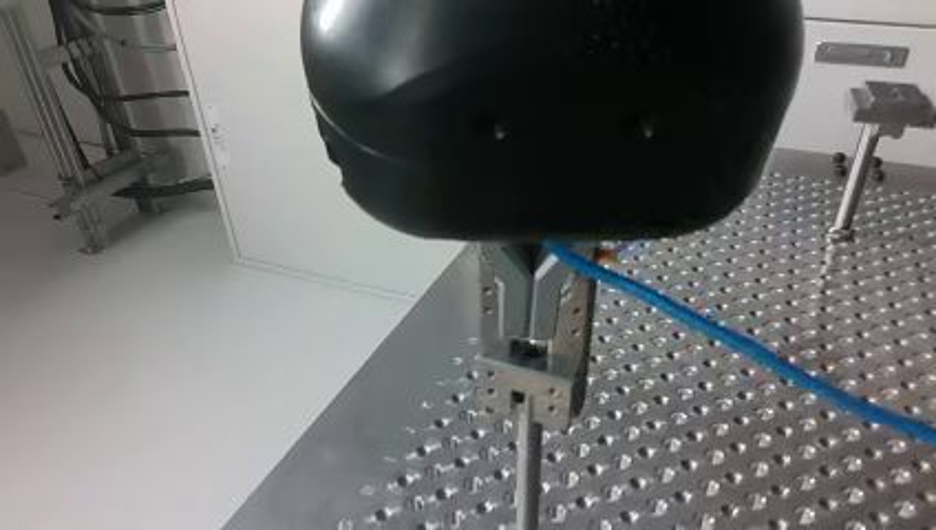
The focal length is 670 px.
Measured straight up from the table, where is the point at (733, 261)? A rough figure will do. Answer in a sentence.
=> Its height is 0 inches.
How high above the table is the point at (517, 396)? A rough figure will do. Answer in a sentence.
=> It's 4 inches up.
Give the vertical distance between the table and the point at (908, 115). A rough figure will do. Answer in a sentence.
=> Its height is 4 inches.
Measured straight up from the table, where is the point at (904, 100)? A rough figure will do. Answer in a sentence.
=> It's 5 inches up.
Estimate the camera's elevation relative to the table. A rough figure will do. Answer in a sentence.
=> It's 10 inches up.
